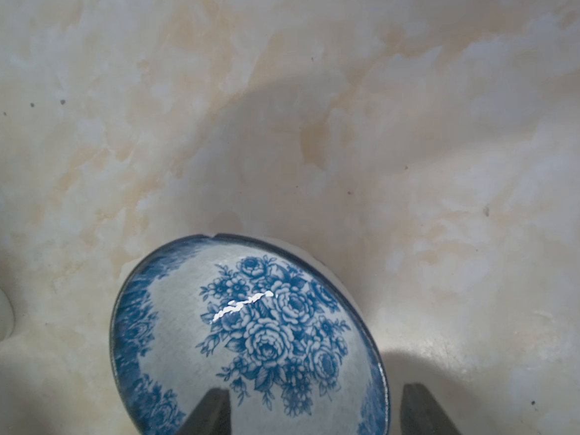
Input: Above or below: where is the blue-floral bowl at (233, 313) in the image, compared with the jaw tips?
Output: above
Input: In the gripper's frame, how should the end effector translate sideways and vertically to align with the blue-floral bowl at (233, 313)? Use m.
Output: 0.04m left, then 0.03m down
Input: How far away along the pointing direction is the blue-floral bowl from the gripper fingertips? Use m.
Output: 0.05m
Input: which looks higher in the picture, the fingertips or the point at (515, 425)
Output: the fingertips
